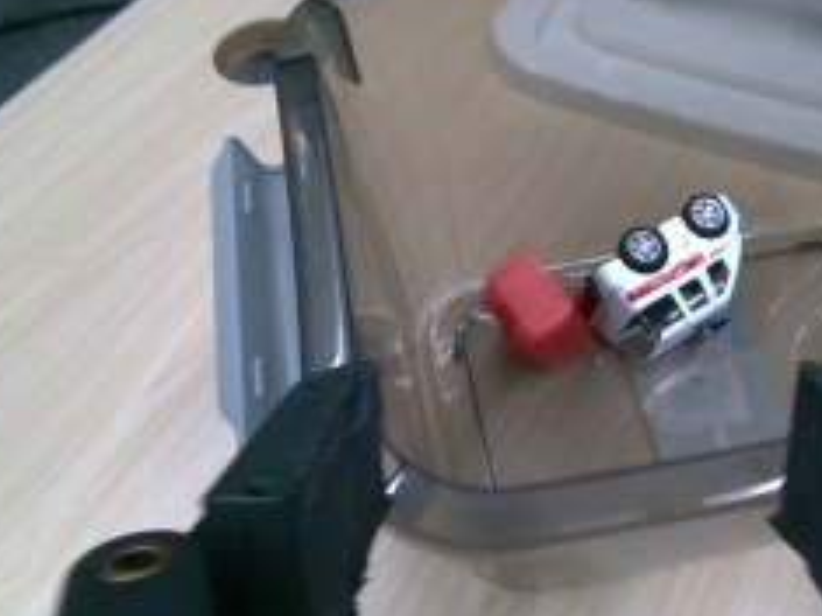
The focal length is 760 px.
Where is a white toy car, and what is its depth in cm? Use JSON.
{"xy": [666, 281], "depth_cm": 26.0}
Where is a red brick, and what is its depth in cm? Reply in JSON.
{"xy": [533, 309], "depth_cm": 27.5}
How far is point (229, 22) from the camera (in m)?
0.389
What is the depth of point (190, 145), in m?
0.349
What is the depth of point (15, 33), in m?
1.334
